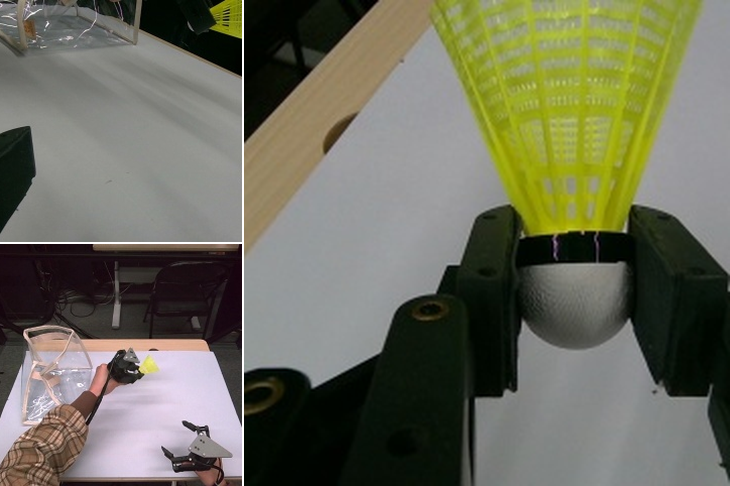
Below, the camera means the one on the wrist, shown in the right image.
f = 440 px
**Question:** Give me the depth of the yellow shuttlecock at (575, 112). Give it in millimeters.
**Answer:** 76 mm

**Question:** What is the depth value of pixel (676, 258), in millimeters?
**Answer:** 72 mm

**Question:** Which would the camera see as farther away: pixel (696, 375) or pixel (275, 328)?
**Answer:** pixel (275, 328)

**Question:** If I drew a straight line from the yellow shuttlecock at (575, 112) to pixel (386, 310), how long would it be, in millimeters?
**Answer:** 172 mm

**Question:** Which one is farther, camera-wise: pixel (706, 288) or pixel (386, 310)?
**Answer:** pixel (386, 310)

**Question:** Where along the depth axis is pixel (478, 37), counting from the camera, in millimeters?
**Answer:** 79 mm

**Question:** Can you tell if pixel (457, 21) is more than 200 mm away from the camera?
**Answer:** nope

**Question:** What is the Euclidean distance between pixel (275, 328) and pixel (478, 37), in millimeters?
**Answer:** 205 mm

